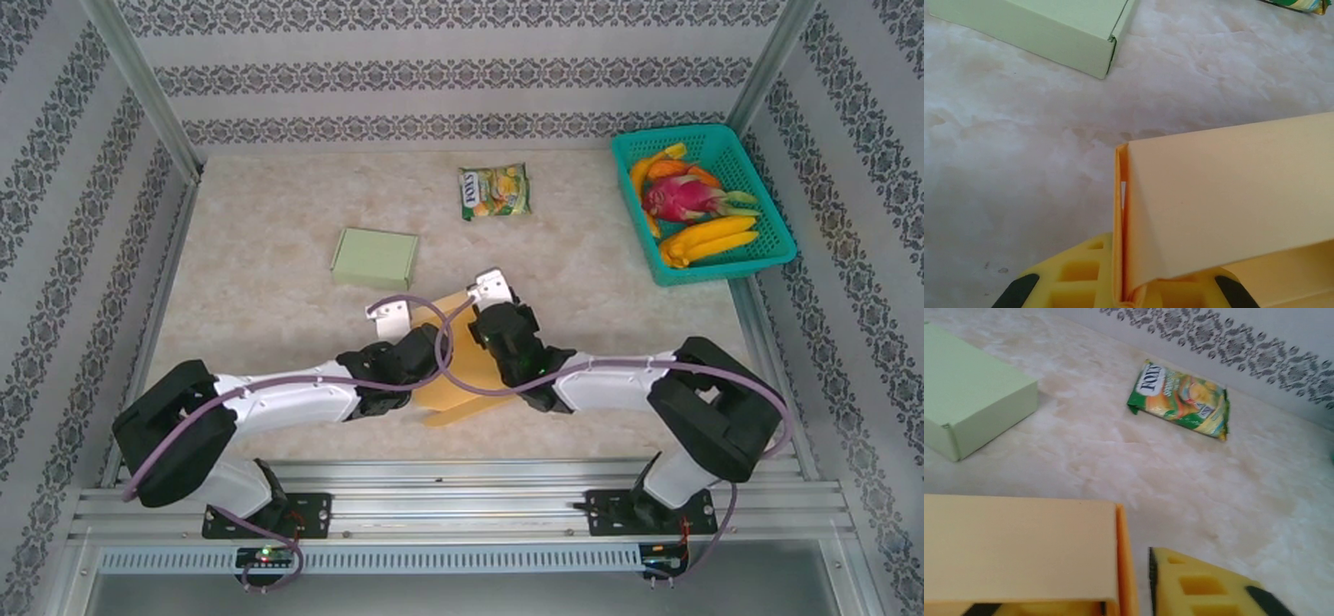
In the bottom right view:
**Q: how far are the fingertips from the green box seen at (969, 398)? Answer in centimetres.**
About 21.2 cm.

